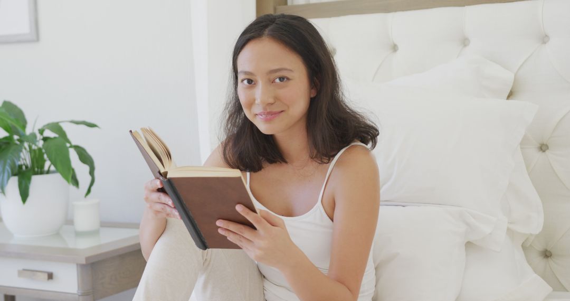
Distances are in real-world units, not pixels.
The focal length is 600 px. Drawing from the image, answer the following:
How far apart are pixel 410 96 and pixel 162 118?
1013 millimetres

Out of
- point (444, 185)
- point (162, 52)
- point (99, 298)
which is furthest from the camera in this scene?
point (162, 52)

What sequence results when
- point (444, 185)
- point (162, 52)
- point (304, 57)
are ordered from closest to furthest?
point (304, 57) < point (444, 185) < point (162, 52)

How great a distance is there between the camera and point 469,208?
1.39 m

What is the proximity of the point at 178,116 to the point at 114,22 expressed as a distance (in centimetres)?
44

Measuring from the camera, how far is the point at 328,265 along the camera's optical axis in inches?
47.6

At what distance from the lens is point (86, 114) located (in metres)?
2.32

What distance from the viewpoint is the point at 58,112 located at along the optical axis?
7.79ft

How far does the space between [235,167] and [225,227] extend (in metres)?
0.38

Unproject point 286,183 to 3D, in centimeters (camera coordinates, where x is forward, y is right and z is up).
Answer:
(127, 0, -7)

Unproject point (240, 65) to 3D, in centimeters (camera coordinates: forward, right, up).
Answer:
(116, -9, 16)

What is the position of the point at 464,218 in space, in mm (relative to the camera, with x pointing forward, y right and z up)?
(1356, 406, -155)

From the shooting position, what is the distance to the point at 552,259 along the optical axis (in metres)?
1.57

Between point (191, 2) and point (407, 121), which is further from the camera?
point (191, 2)

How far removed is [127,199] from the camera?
2.28m

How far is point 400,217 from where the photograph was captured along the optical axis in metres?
1.32

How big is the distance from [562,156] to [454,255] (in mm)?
495

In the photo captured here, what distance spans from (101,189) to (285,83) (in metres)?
1.41

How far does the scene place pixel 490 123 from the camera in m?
1.46

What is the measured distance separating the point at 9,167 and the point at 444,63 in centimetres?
132

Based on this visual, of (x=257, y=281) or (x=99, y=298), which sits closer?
(x=257, y=281)

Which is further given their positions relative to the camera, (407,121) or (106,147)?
(106,147)

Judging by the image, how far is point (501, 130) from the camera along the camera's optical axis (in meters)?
1.46
